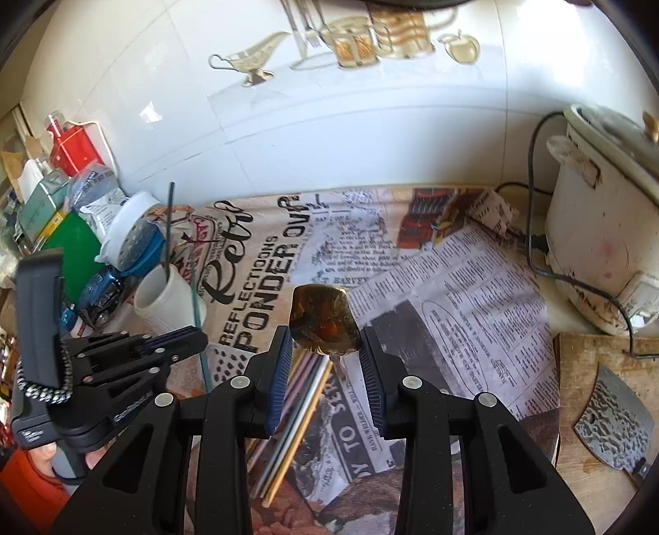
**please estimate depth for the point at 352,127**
0.323 m.

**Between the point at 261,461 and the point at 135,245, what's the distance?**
0.501 m.

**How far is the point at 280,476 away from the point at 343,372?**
0.138 m.

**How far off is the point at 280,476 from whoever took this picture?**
0.198 m.

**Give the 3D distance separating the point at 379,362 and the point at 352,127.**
0.337 m.

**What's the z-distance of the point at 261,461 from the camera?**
0.214 m.

